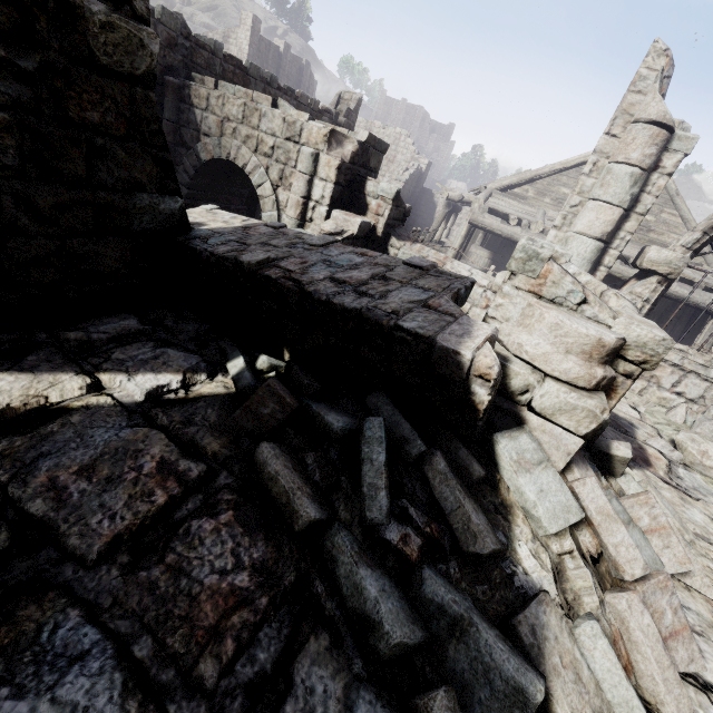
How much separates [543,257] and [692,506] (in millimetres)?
3827

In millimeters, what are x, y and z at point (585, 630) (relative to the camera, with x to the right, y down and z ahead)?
(1363, 1629, 2123)

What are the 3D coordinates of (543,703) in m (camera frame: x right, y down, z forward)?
(0.98, 1.83, 1.88)

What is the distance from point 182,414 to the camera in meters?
2.97

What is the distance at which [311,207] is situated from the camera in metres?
8.37

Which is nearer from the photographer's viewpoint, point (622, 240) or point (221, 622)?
point (221, 622)

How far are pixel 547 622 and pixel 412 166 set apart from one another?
105ft

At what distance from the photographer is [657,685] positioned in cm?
212

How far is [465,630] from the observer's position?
72.8 inches

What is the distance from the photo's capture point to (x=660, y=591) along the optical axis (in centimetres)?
255

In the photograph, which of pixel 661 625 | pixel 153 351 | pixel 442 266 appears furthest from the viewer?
pixel 442 266

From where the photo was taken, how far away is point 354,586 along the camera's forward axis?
1939mm

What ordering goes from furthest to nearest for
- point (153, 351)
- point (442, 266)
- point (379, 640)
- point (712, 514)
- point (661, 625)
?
point (442, 266) > point (712, 514) > point (153, 351) > point (661, 625) > point (379, 640)

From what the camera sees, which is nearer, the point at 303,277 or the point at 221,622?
the point at 221,622

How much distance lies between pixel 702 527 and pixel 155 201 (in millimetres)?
7020

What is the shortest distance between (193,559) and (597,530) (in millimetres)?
2737

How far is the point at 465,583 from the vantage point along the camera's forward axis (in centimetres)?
213

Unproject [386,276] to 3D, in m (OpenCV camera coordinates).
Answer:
(0.28, -0.76, 3.41)

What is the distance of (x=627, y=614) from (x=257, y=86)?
15.0m

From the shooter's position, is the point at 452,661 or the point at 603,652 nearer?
the point at 452,661

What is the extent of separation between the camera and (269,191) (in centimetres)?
866

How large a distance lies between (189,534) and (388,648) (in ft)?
4.19

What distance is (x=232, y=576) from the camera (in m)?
2.01
